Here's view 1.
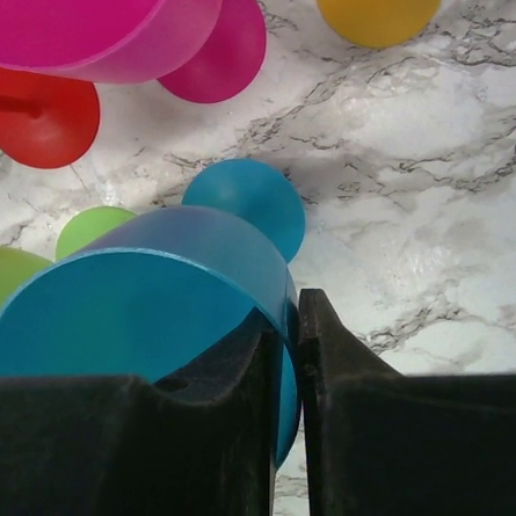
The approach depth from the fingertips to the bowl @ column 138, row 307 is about 0.008 m.
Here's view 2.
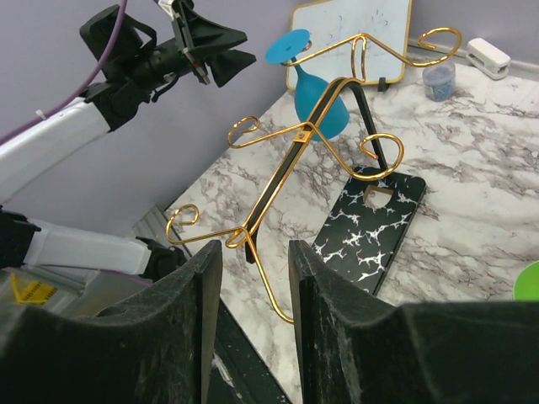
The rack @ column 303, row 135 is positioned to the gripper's right.
